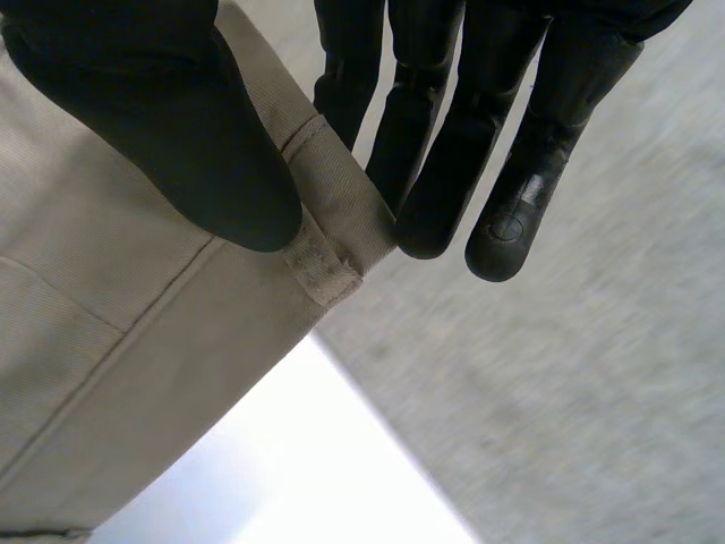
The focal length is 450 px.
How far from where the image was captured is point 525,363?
62.2cm

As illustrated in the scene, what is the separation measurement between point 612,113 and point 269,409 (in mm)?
578

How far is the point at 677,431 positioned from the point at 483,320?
0.901 feet

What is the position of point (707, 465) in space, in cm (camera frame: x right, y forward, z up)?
(43.5, 55.2, -24.6)

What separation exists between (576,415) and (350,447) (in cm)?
31.0

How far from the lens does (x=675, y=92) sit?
546 mm

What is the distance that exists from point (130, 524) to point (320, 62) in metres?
0.66

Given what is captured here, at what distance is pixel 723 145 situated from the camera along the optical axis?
0.53 meters

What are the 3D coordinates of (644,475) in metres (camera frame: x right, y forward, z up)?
(0.373, 0.577, -0.270)

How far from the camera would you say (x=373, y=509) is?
56.2 cm

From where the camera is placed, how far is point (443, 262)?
2.151 ft

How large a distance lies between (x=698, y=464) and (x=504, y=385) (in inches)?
9.66

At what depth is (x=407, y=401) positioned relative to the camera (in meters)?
0.68

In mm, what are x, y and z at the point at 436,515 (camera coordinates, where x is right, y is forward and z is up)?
(111, 629, -350)

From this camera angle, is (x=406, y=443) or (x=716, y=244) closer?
(x=716, y=244)

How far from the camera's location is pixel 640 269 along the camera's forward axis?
0.57 meters

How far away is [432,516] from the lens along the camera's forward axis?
621 mm

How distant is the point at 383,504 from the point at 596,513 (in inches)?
11.47

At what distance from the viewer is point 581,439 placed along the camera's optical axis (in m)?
0.60
